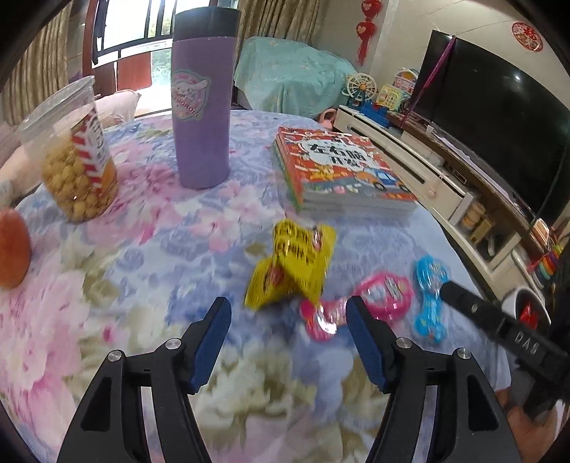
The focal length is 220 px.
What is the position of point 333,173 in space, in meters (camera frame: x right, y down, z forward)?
(0.055, -0.084, 0.254)

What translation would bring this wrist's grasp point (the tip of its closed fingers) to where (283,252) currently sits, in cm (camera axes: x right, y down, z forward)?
(-0.3, -2.9, 2.1)

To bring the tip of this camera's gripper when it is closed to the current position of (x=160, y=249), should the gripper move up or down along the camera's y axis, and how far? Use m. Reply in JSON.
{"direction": "up", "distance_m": 0.029}

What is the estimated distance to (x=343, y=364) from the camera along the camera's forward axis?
141 millimetres

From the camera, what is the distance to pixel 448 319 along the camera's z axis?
0.175m

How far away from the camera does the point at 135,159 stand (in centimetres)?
27.5

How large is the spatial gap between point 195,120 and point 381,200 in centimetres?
22.4

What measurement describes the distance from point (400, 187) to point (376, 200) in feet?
0.221

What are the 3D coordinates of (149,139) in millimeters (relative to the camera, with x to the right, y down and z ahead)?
(-257, -193, 321)

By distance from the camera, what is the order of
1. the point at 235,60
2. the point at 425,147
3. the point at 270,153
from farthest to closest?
the point at 425,147
the point at 270,153
the point at 235,60

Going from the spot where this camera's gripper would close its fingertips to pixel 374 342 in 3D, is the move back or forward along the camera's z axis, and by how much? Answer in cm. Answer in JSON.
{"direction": "back", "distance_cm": 5.2}

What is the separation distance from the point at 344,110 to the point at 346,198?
1.665m

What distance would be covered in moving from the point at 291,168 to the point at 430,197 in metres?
1.217

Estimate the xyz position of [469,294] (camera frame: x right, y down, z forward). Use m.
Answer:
(0.144, 0.040, 0.128)

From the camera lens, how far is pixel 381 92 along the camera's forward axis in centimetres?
130.1

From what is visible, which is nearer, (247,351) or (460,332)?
(247,351)

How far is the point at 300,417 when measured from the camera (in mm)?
112

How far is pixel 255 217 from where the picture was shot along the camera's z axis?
0.227 m

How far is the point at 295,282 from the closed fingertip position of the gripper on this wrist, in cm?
3.1

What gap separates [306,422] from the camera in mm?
110

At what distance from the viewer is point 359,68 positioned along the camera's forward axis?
1445 mm

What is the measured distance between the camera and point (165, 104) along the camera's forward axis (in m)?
1.907

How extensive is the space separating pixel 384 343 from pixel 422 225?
25.2 cm

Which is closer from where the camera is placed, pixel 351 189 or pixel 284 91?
pixel 351 189

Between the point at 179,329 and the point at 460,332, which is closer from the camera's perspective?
the point at 179,329

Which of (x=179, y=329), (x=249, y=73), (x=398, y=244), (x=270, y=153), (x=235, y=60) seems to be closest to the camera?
(x=179, y=329)

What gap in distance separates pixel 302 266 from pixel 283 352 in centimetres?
6.3
